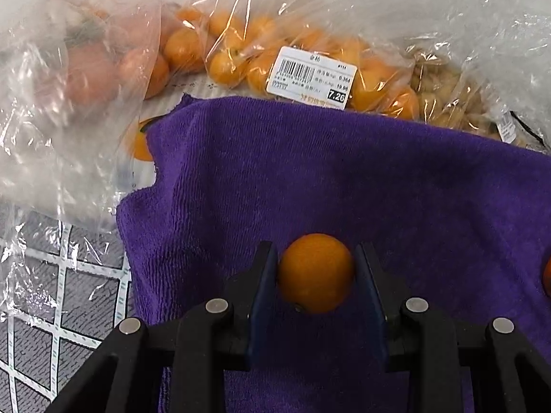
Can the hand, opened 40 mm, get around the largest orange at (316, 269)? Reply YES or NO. YES
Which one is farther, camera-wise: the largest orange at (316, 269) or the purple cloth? the purple cloth
